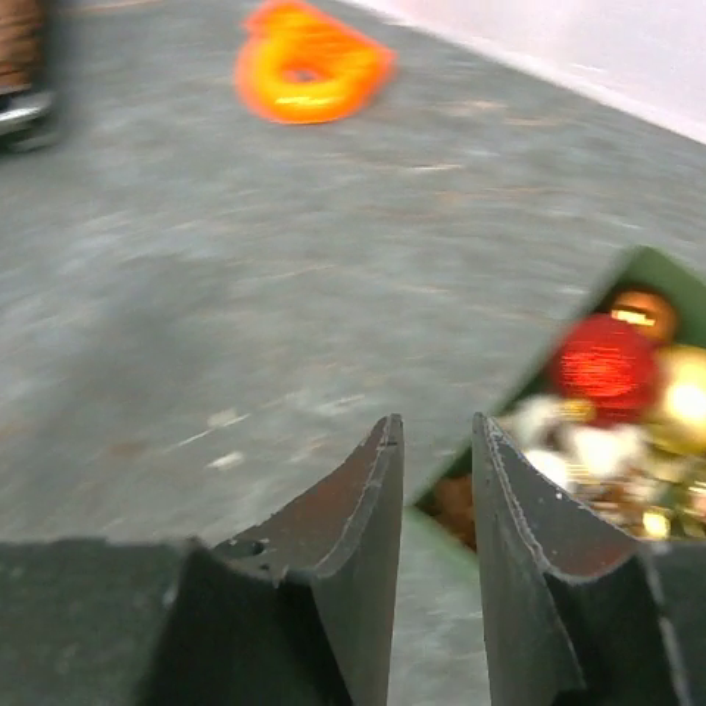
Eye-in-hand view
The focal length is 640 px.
The physical width of the red glitter ball @ [605, 374] comes out to 5.3 cm.
The red glitter ball @ [605, 374] and the gold ball @ [700, 415] sit about 6.0 cm from each other.
